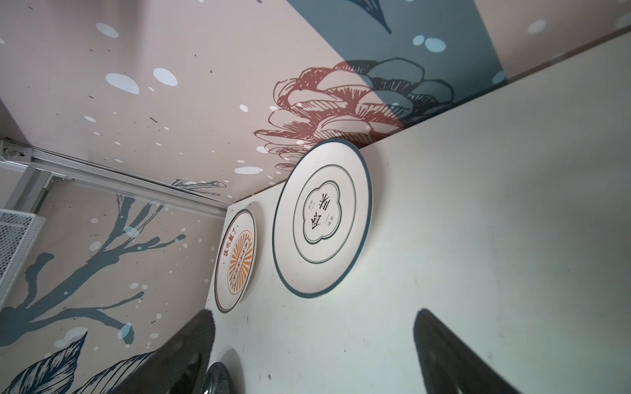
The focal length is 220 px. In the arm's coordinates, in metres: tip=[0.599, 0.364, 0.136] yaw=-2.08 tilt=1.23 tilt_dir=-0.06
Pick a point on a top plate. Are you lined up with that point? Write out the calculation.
Top plate: at (325, 201)
Where the gripper would land if it went straight down: (436, 326)
Offset right in the picture ≈ -0.098 m
Offset up in the picture ≈ 0.135 m
Picture right, in the arm's axes = (cos(yaw), sin(yaw)) = (cos(-2.08), sin(-2.08)) = (-0.487, -0.873)
Picture up, in the arm's axes = (-sin(yaw), cos(yaw)) = (0.873, -0.487)
Move = offset right · picture right + offset up · picture up = -0.098 · (-0.487, -0.873) + 0.135 · (0.873, -0.487) = (0.166, 0.020) m
Goal = tip + move = (0.599, 0.364) + (0.166, 0.020) = (0.765, 0.384) m
Distance to move = √(0.166² + 0.020²) = 0.167 m
Lined up (within 0.02 m)? 0.167 ≥ 0.02, so no
